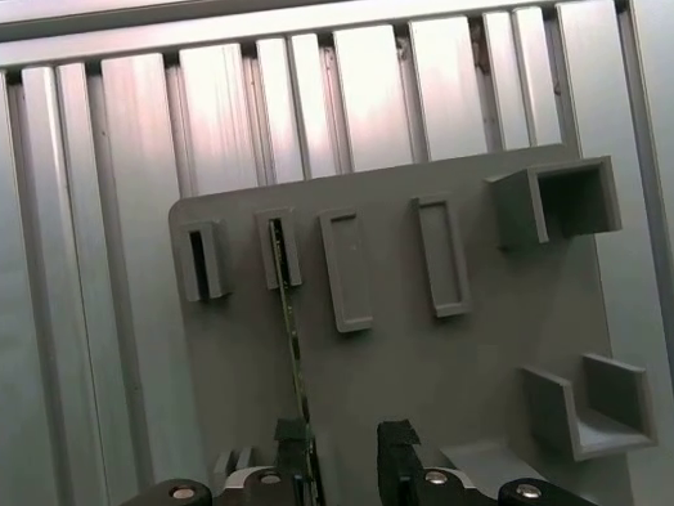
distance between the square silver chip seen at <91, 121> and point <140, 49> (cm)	Not in this picture
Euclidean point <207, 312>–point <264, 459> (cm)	7.6
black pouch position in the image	Not in the image
